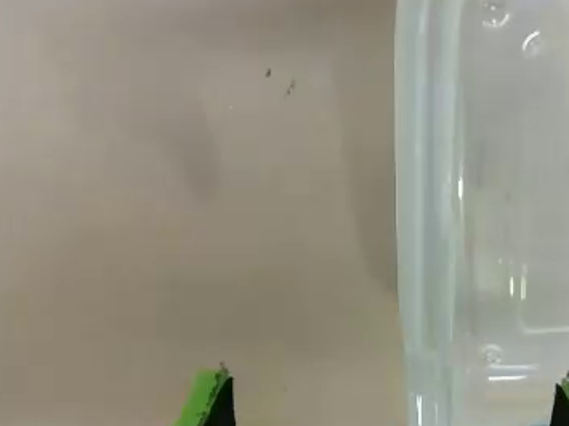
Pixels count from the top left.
**Question:** Depth check: which is nearer the camera, the surface at (322, 90) or the surface at (366, 317)?
**Answer:** the surface at (322, 90)

**Question:** How far does the surface at (366, 317) sit from the surface at (194, 305)? Round it.
**Answer:** approx. 6 cm

**Question:** between the surface at (194, 305) and the surface at (111, 76) which is further from camera
**Answer:** the surface at (194, 305)

